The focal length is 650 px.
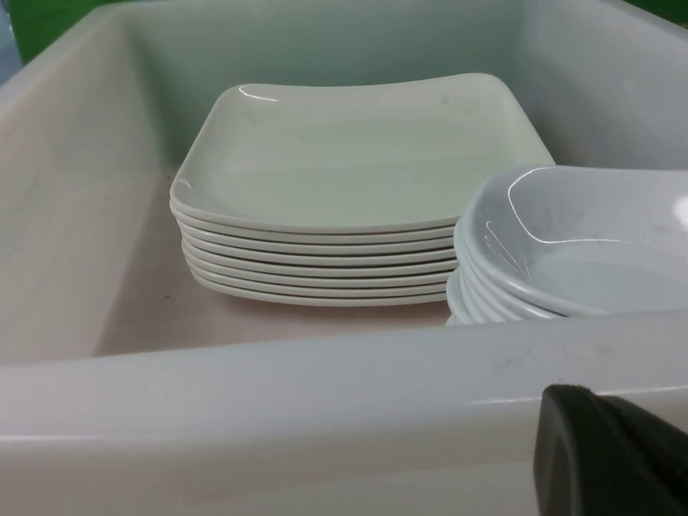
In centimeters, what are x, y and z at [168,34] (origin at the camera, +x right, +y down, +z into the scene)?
(-14.7, -18.8, 54.7)

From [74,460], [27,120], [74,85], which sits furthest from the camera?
[74,85]

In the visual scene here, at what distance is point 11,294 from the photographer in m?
0.31

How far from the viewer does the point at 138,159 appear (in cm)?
52.0

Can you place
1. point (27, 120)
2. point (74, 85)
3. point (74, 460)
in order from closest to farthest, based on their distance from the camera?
point (74, 460) < point (27, 120) < point (74, 85)

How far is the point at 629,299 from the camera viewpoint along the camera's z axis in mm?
258

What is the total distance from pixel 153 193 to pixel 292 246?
0.23m

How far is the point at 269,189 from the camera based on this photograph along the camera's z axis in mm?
418

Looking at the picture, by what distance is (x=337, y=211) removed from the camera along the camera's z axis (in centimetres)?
39.7

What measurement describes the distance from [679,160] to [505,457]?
298 mm

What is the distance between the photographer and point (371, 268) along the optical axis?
1.191ft

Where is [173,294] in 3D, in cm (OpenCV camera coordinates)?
(-11.2, 2.4, 42.6)

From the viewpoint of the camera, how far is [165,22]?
0.54 metres

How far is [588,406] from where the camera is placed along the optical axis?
0.297ft

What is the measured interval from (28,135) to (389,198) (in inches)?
8.18

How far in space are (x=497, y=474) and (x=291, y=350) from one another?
0.169 feet

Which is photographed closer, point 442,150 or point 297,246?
point 297,246

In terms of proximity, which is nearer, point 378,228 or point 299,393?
point 299,393

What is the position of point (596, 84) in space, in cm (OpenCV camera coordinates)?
(17.7, -12.1, 45.6)

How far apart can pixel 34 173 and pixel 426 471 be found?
292 mm

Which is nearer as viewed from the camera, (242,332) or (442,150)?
(242,332)

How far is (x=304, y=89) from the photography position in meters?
0.53

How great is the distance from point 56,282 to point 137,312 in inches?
2.65
